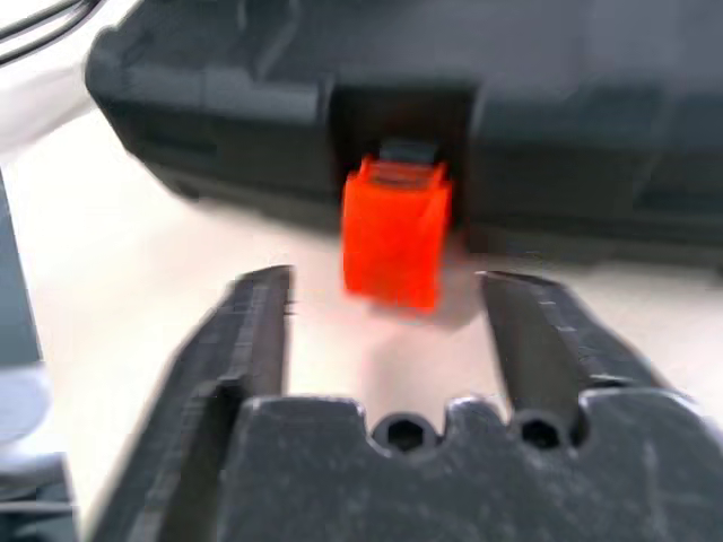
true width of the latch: 1 in
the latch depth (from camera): 4 in
